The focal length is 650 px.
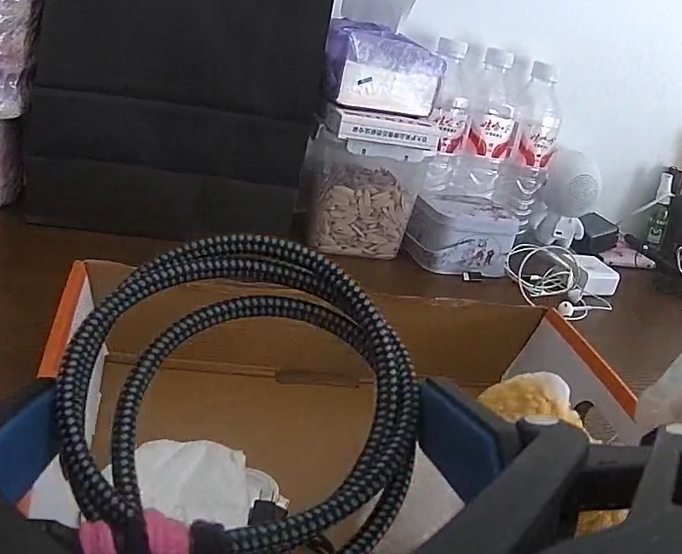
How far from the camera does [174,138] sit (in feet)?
1.83

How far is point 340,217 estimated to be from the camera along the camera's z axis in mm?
628

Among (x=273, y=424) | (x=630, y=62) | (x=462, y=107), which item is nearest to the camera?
(x=273, y=424)

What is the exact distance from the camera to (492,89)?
0.71 meters

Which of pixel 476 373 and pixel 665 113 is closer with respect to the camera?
pixel 476 373

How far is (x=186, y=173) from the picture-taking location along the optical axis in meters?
0.57

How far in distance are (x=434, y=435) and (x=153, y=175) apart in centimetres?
48.7

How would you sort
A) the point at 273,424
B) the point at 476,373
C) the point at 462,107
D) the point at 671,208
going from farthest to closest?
the point at 671,208
the point at 462,107
the point at 476,373
the point at 273,424

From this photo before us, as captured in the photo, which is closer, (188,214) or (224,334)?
(224,334)

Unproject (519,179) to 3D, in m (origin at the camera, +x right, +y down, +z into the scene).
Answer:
(0.212, -0.112, 0.743)

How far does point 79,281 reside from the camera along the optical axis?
34.8 cm

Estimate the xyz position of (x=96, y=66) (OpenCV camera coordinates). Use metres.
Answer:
(-0.210, -0.183, 0.517)

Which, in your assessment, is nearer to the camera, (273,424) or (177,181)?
(273,424)

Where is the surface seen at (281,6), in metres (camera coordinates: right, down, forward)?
(-0.047, -0.234, 0.529)

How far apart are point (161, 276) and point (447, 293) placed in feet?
1.63

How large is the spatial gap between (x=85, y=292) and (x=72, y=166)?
9.44 inches

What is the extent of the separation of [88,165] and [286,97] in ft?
0.62

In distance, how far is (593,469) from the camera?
0.304ft

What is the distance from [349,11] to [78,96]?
0.28m

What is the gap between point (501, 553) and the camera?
0.07 m

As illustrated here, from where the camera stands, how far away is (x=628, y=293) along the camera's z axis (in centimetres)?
73.4

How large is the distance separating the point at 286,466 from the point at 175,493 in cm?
7.9

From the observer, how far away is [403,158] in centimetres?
60.4
